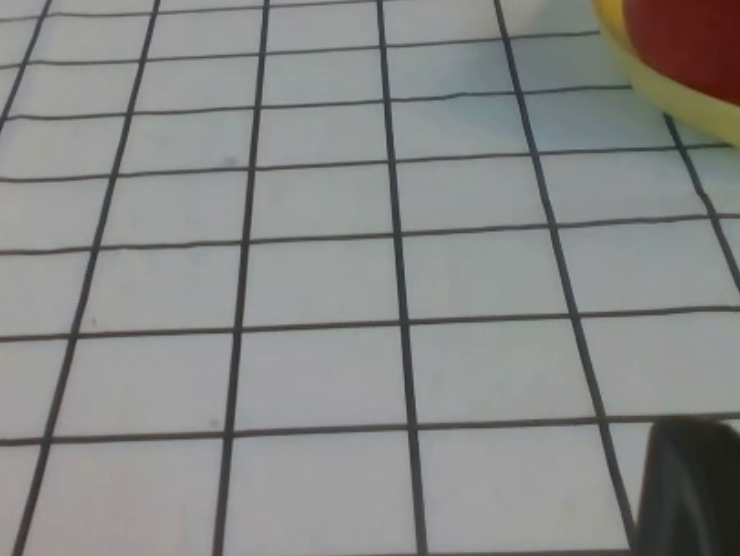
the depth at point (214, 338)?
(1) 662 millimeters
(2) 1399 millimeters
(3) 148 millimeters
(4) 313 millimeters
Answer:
4
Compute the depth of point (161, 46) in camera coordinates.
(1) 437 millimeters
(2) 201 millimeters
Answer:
1
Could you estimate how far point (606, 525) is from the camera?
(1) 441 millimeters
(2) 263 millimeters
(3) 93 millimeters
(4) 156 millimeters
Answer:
2
